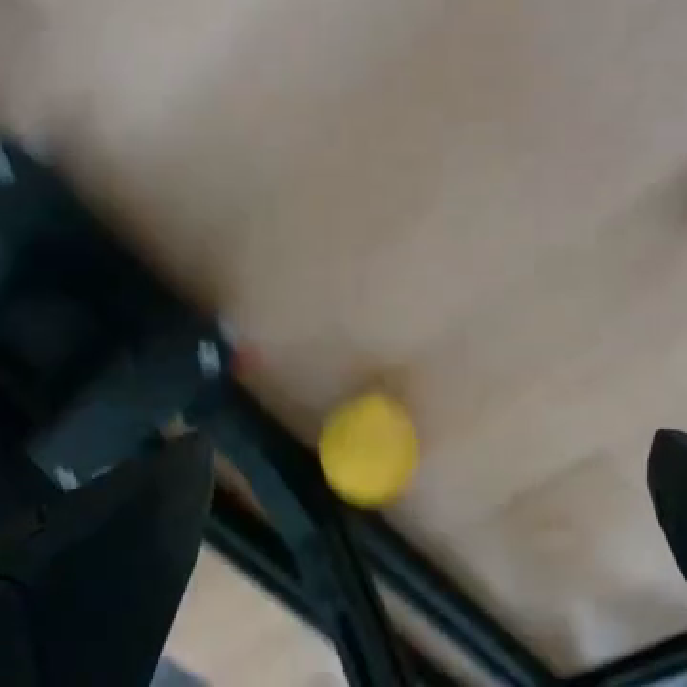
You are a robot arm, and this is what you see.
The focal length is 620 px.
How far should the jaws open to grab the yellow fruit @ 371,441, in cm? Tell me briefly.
The yellow fruit @ 371,441 has a width of 4.4 cm.
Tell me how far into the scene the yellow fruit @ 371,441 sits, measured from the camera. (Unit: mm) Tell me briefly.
The yellow fruit @ 371,441 is at a depth of 268 mm.
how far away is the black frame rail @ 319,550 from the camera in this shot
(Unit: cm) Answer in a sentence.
The estimated depth of the black frame rail @ 319,550 from the camera is 28.0 cm.
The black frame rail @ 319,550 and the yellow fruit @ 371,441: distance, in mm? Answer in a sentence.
Taking depth into account, the black frame rail @ 319,550 and the yellow fruit @ 371,441 are 57 mm apart.
